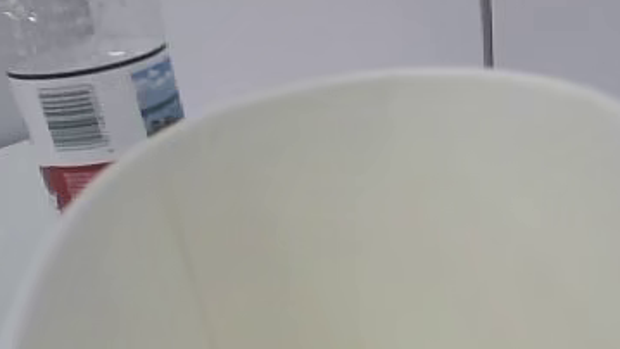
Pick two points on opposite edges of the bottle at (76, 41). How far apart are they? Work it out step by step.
True size ≈ 5.9 cm
Endpoints: (14, 56), (162, 21)
Apparent size = √((162 − 14)² + (56 − 21)²) = 152 px
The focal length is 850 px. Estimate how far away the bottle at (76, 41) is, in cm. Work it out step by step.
Distance from the camera = focal length × true size ÷ apparent size = 850 × 5.9 ÷ 152 = 33.0 cm
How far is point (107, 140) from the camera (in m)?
0.34
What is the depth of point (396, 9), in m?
0.49
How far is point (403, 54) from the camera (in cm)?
50.1
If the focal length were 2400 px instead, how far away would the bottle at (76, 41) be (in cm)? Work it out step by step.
Distance from the camera = focal length × true size ÷ apparent size = 2400 × 5.9 ÷ 152 = 93.2 cm
